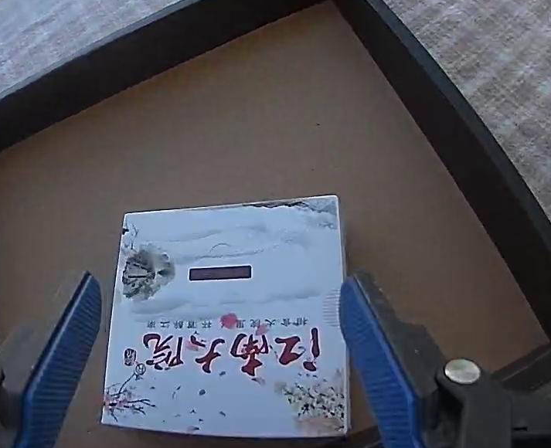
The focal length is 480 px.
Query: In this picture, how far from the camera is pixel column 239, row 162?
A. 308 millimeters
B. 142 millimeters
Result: A. 308 millimeters
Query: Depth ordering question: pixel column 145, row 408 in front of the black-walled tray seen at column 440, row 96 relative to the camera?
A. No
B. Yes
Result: B. Yes
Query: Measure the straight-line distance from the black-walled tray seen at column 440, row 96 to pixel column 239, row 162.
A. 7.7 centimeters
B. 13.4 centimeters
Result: B. 13.4 centimeters
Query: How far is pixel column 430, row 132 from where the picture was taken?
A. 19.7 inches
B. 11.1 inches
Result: B. 11.1 inches
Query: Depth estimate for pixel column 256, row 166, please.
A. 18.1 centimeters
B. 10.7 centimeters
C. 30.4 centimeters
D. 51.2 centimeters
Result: C. 30.4 centimeters
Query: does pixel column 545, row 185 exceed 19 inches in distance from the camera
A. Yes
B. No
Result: B. No
